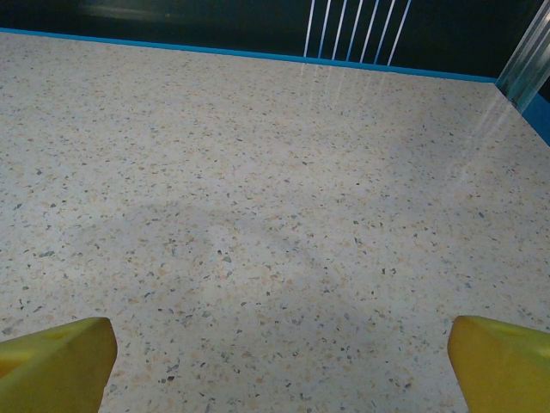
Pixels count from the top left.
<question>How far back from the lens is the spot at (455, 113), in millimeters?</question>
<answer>about 346 mm</answer>
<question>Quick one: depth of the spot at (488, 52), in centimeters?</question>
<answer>about 42.0 cm</answer>
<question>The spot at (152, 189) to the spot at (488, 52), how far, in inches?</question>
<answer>about 17.3 in</answer>
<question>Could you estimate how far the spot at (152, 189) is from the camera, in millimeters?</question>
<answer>about 230 mm</answer>
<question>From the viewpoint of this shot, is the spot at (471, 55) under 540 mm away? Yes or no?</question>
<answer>yes</answer>
